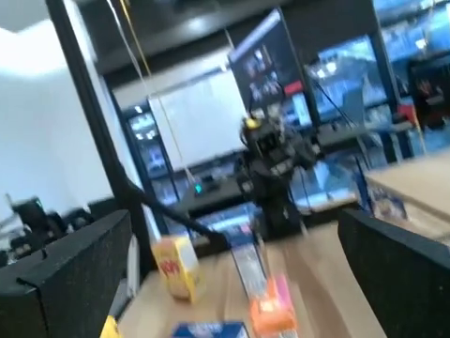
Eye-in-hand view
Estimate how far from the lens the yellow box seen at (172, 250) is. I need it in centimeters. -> About 57.4 centimetres
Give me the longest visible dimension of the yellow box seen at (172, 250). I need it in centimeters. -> About 13.4 centimetres
